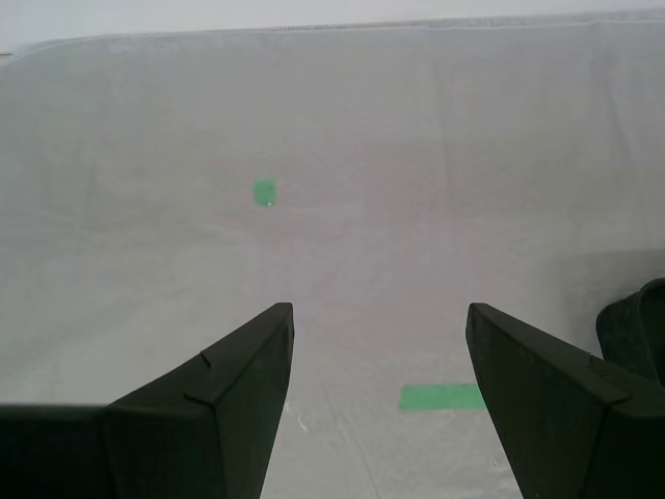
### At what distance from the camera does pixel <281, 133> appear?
15.7 in

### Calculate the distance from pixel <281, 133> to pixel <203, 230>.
4.7 in

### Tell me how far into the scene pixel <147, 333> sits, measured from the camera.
13.4 in

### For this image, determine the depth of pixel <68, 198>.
15.0 in

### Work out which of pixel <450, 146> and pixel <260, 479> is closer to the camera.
Pixel <260, 479>

